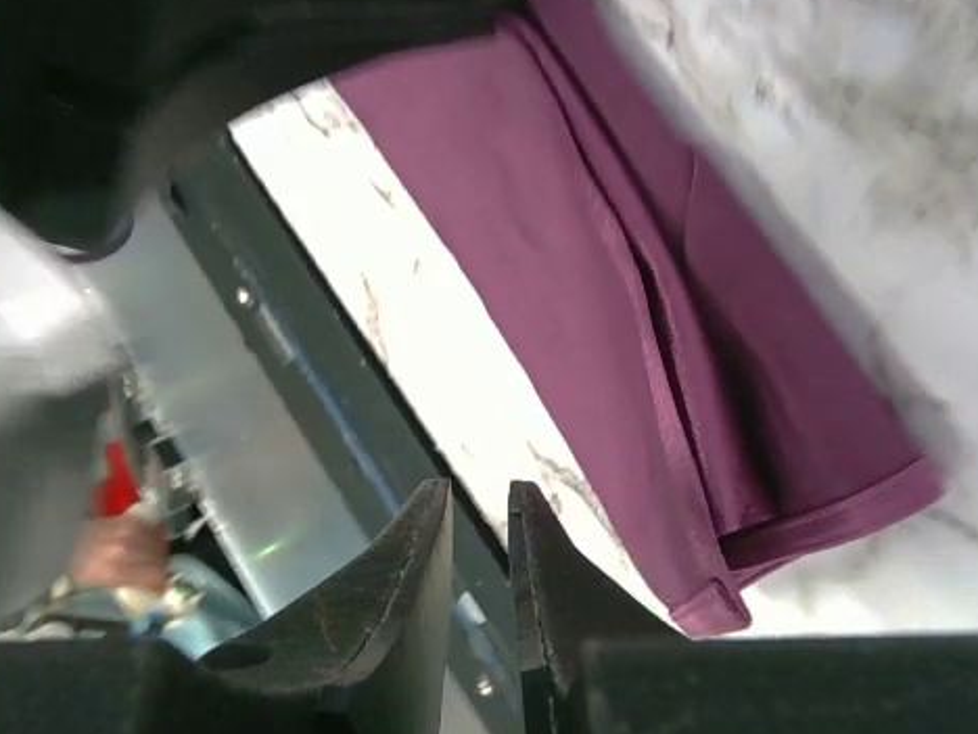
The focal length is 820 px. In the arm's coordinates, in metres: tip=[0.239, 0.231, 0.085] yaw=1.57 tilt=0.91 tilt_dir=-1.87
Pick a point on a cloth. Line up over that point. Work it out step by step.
Cloth: at (732, 440)
Where the gripper would land: (664, 394)
Offset right in the image ≈ 0.016 m
Offset up in the image ≈ -0.005 m
Image right, in the arm's axes = (cos(yaw), sin(yaw)) = (cos(1.57), sin(1.57)) = (0.001, 1.000)
Image up, in the arm's axes = (-sin(yaw), cos(yaw)) = (-1.000, 0.001)
Move = offset right * image right + offset up * image up = 0.016 * (0.001, 1.000) + (-0.005) * (-1.000, 0.001) = (0.005, 0.016) m
Target = tip + move = (0.239, 0.231) + (0.005, 0.016) = (0.244, 0.247) m
Length of the move = sqrt(0.005^2 + 0.016^2) = 0.017 m
Lined up to begin with (within 0.02 m)? 0.017 < 0.02, so yes
